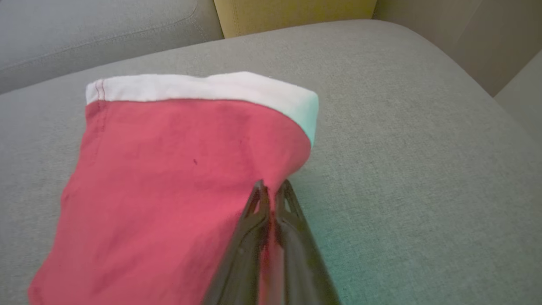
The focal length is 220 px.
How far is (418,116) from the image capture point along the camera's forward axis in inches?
8.21

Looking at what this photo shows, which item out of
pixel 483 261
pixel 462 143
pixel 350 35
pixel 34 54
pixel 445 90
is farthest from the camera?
pixel 34 54

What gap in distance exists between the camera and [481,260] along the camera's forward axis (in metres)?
0.136

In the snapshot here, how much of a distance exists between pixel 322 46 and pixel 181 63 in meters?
0.180

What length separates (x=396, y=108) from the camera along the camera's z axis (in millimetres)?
216

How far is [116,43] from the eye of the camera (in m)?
0.408

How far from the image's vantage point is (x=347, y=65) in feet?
0.848

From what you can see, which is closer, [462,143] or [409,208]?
[409,208]

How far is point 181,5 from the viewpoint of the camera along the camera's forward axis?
17.65 inches

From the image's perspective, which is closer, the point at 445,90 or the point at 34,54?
the point at 445,90

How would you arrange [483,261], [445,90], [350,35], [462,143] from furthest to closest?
[350,35] > [445,90] > [462,143] > [483,261]

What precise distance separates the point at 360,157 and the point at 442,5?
318 mm

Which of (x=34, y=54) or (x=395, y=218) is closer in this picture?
(x=395, y=218)

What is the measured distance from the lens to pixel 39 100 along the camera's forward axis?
25.3 cm

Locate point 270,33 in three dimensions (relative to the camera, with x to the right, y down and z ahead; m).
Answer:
(-0.001, -0.165, 0.311)

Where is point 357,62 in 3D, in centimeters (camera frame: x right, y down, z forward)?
(10.3, -10.7, 26.3)

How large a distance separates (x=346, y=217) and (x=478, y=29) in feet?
1.116

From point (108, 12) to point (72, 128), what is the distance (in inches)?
13.49

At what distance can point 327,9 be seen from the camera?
15.79 inches

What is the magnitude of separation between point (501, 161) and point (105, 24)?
0.614 m

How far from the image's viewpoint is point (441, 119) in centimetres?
20.5

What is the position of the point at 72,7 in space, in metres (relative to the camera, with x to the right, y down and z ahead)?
(-0.401, -0.294, 0.429)

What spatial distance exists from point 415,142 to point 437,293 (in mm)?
119
